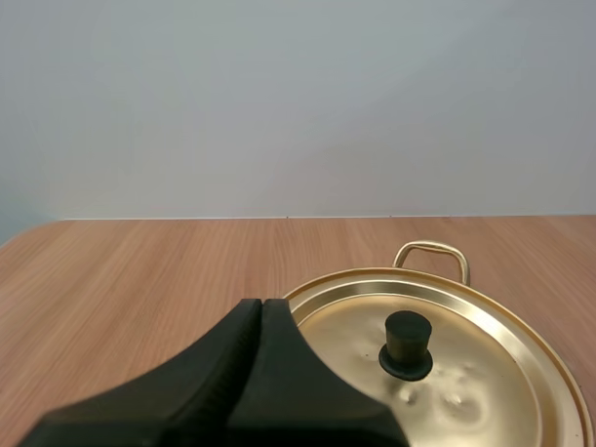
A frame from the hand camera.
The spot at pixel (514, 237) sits 45 cm from the camera.
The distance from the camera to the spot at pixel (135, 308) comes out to 35 cm.
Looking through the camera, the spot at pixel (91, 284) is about 39 cm away.
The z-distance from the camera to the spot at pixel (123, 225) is 49 cm.
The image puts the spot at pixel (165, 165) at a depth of 47 cm.
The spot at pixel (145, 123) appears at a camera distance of 45 cm.
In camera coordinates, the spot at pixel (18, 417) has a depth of 26 cm.
